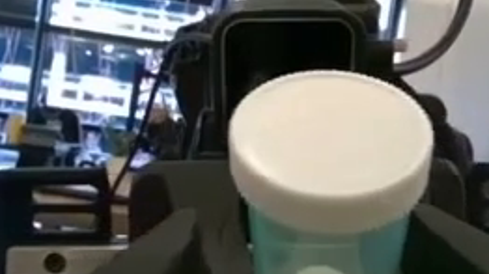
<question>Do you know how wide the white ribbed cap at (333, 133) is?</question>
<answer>approximately 0.025 m</answer>
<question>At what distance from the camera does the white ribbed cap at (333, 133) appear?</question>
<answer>approximately 0.079 m</answer>
